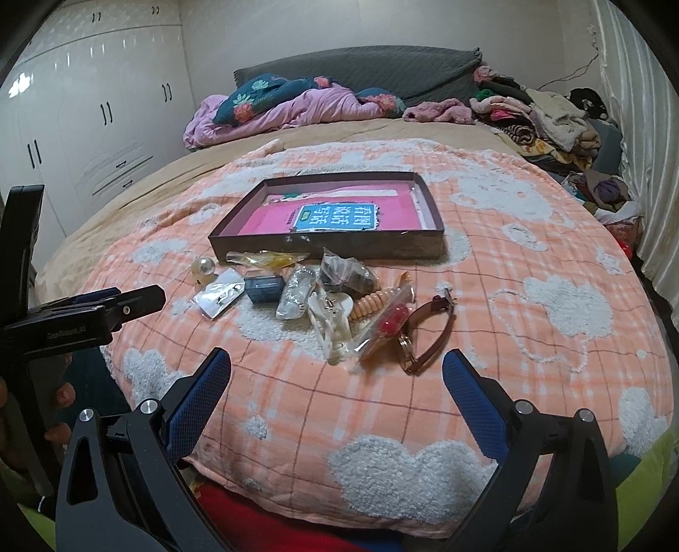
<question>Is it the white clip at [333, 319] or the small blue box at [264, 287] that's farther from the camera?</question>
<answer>The small blue box.</answer>
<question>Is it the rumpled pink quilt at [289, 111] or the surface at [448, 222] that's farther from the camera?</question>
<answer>The rumpled pink quilt at [289, 111].</answer>
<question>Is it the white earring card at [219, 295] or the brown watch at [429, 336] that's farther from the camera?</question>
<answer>The white earring card.</answer>
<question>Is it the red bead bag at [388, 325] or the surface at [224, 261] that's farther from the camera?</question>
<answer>The surface at [224, 261].</answer>
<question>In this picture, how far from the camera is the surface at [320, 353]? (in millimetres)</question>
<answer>Roughly 229 mm.</answer>
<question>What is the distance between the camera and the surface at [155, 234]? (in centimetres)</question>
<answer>Roughly 46.9 cm.</answer>
